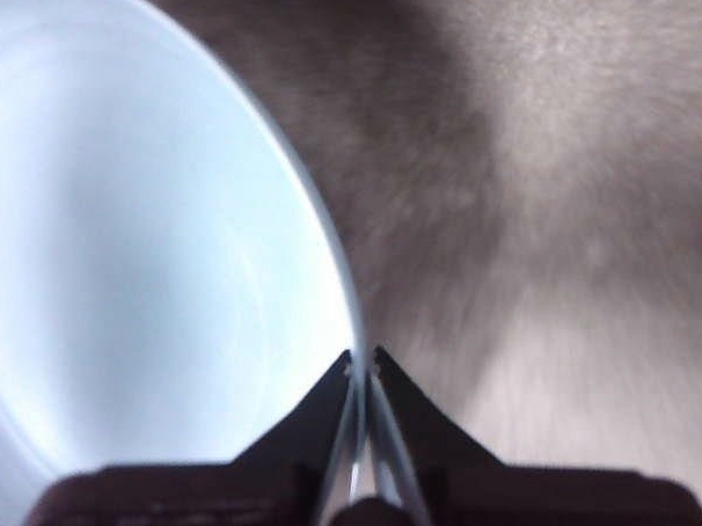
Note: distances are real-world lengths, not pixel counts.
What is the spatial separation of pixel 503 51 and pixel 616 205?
54 mm

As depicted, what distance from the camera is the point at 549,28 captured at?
14.0 cm

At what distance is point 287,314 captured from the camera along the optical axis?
16.0 cm

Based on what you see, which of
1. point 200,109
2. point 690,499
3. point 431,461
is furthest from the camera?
point 200,109

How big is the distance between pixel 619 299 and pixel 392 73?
0.096m

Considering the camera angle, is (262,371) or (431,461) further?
(262,371)

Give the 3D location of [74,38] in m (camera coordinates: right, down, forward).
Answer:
(-0.084, -0.068, 0.162)

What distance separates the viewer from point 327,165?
0.186 meters

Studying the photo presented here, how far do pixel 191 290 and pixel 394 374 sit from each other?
0.299 ft

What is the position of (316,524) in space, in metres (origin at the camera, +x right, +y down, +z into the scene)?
(-0.005, 0.036, 0.072)

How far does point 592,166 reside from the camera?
0.140 meters

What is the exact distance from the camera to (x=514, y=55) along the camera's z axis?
146 mm

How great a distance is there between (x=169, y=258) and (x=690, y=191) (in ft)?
0.508

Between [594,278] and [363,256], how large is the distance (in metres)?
0.075

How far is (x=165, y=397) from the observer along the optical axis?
189mm

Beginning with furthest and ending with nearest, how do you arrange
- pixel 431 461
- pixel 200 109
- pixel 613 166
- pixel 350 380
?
pixel 200 109, pixel 613 166, pixel 350 380, pixel 431 461

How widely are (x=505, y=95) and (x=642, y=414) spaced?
0.097m

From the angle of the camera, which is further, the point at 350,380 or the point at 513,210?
the point at 513,210

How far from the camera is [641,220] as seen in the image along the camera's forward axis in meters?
0.135

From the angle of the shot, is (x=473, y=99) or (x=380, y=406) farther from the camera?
(x=473, y=99)

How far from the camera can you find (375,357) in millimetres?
124

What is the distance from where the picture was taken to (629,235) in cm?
13.7

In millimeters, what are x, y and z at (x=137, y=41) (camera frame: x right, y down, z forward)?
(-62, -65, 155)
